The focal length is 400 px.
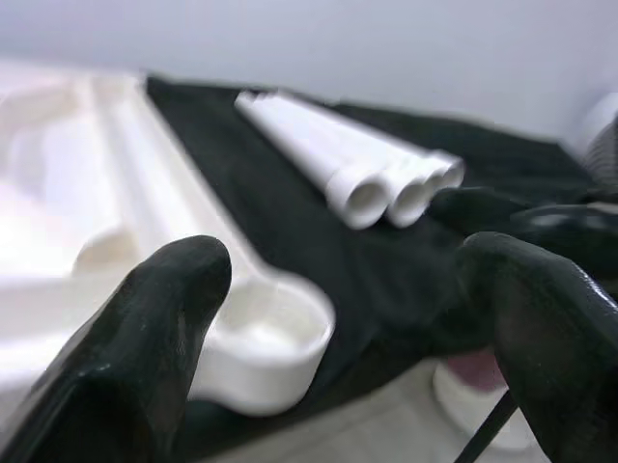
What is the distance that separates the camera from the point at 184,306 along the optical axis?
0.07m

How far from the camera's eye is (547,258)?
7.7 cm

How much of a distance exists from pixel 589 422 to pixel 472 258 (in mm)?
40

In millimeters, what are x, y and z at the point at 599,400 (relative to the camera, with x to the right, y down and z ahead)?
(43, 26, 60)

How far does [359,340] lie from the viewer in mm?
265

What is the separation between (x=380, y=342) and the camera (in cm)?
26.7

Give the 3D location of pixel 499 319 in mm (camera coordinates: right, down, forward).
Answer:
(39, 19, 83)

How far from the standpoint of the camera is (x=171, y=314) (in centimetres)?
6.7

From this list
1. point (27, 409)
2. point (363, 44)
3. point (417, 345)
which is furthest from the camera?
point (363, 44)

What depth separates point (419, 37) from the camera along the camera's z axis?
90.5 centimetres

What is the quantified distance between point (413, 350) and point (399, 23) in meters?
0.82

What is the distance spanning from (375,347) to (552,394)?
0.656ft

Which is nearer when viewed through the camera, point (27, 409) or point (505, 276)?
point (27, 409)

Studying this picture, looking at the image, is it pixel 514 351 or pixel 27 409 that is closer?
pixel 27 409

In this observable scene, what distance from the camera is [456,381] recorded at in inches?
32.57

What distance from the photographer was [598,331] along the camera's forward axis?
61 millimetres

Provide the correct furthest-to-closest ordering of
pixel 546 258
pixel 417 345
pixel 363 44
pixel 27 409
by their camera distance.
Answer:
pixel 363 44 > pixel 417 345 > pixel 546 258 > pixel 27 409

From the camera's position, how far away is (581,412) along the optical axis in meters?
0.06

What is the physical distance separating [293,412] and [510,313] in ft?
0.55

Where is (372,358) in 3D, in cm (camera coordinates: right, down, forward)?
(3.5, 8.3, 25.4)

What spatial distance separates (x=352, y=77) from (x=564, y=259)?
2.879 feet

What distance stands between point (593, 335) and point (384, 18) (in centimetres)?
93.5

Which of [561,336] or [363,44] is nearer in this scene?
[561,336]
